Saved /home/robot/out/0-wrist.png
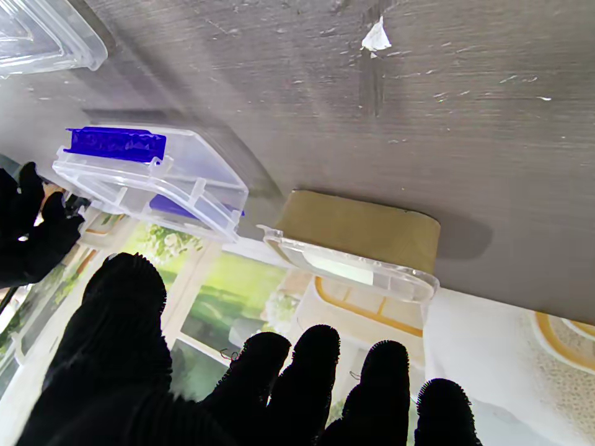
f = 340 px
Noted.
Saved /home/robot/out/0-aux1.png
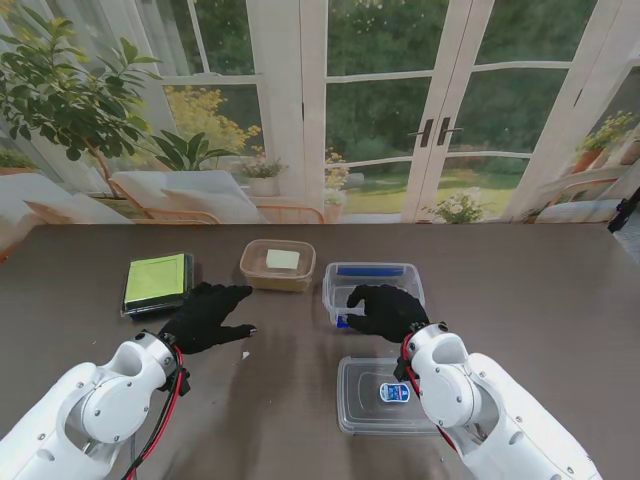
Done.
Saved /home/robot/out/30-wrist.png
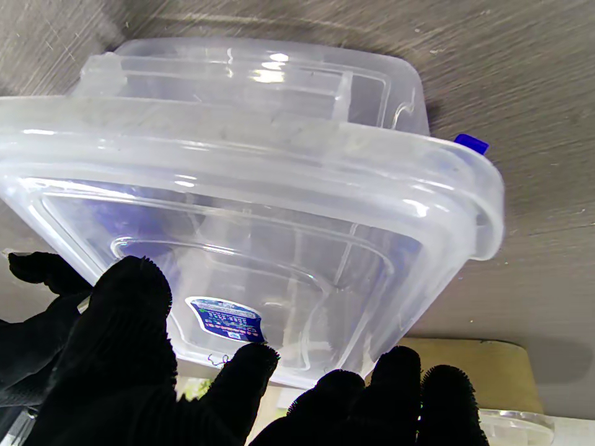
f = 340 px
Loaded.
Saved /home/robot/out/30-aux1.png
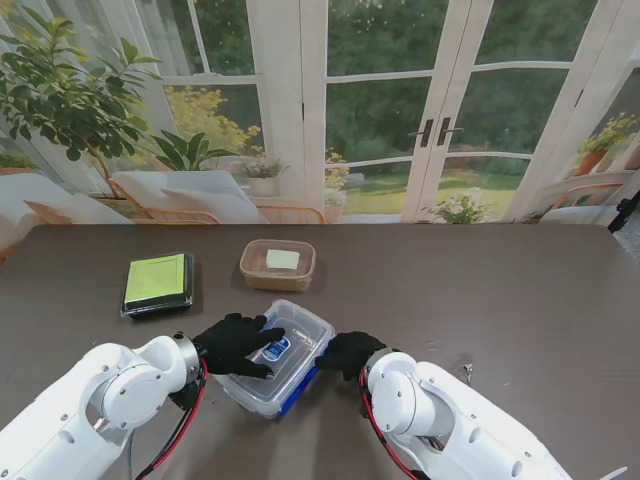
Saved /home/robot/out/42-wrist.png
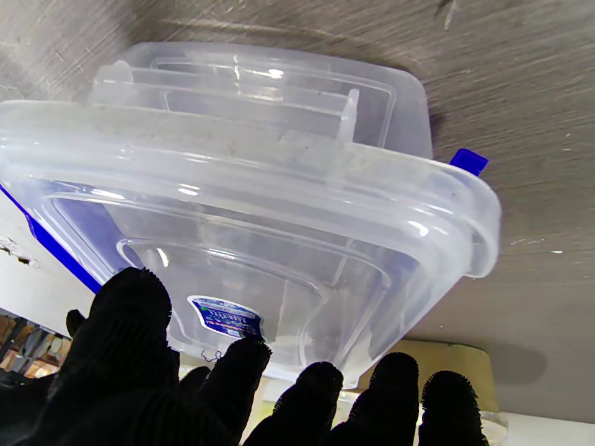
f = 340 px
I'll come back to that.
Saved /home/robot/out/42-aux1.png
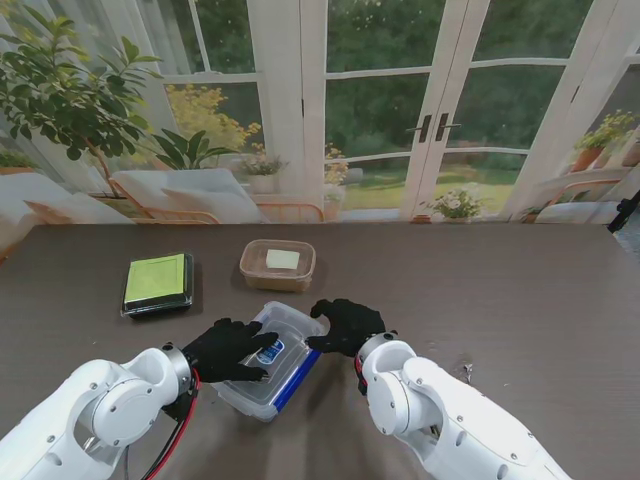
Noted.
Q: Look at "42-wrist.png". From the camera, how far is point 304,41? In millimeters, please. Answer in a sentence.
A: That's 120 mm.
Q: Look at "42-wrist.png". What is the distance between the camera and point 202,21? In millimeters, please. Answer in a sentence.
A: It's 120 mm away.
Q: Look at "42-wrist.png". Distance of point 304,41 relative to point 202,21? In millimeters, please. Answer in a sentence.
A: The distance is about 37 mm.
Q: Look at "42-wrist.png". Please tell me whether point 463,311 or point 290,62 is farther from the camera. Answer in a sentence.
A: That would be point 463,311.
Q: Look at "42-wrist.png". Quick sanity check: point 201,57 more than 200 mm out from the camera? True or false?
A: false
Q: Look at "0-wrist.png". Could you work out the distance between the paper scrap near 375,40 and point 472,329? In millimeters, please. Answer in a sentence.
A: It comes to 378 mm.
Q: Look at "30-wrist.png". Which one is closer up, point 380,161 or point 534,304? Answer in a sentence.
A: The closer one is point 380,161.
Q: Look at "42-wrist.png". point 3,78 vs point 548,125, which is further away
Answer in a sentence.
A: It would be point 3,78.
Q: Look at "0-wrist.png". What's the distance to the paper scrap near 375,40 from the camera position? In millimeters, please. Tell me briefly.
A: 162 mm, roughly.
